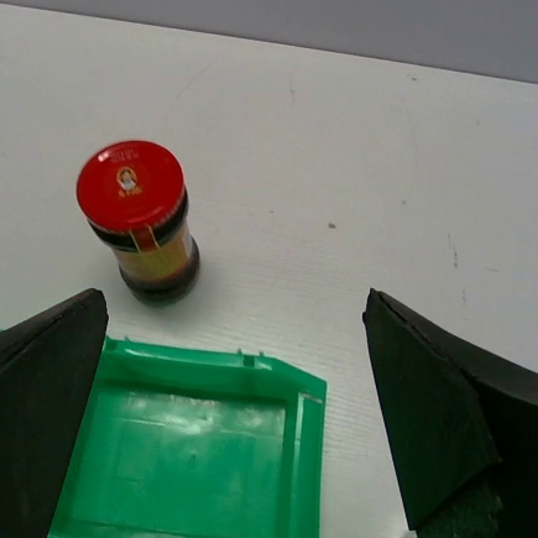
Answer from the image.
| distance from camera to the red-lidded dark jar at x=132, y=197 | 0.292 metres |
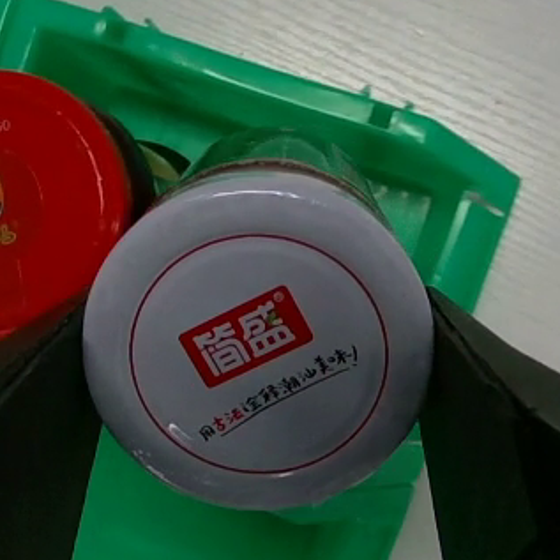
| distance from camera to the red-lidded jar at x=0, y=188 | 0.154 metres |
